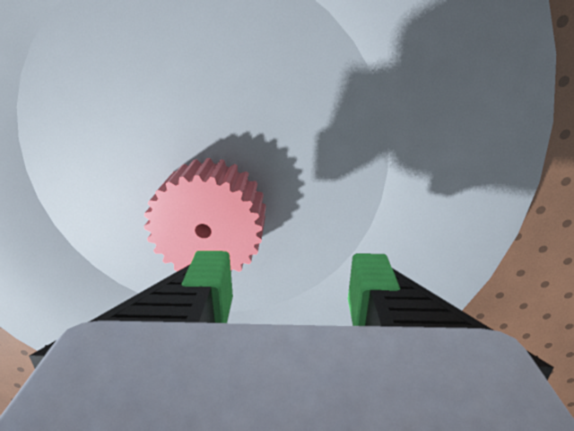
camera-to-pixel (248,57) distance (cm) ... 14
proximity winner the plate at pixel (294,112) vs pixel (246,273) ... plate at pixel (294,112)
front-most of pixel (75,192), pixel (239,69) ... pixel (239,69)
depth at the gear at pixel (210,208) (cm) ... 14
